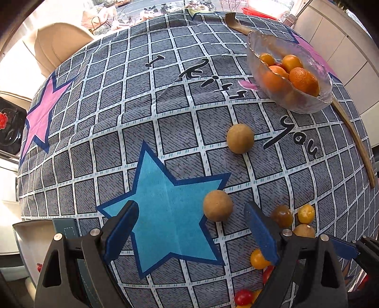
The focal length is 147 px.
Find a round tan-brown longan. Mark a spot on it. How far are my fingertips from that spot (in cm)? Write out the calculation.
Where the fingertips would meet: at (190, 199), depth: about 13.1 cm
Round tan-brown longan: at (218, 205), depth: about 10.8 cm
Ahead = object depth - fingertip depth = 10.8 - 13.1 = -2.3 cm
Right of the fingertips: about 2.1 cm
Down from the fingertips: about -0.1 cm
Straight-line distance = sqrt(ahead^2 + right^2 + down^2) = sqrt((-2.3)^2 + 2.1^2 + (-0.1)^2) = 3.1 cm
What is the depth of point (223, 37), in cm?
18.2
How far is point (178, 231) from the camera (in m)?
0.122
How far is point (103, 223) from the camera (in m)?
0.125
